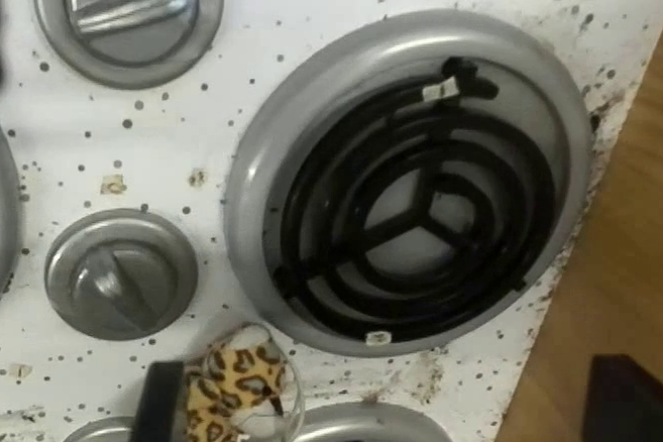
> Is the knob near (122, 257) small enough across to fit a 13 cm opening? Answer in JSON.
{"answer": true}
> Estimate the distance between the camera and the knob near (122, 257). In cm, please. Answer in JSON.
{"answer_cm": 24.7}
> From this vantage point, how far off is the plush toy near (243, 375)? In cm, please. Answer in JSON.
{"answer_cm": 26.6}
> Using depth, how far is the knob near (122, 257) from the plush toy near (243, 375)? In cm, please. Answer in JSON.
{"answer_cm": 6.1}
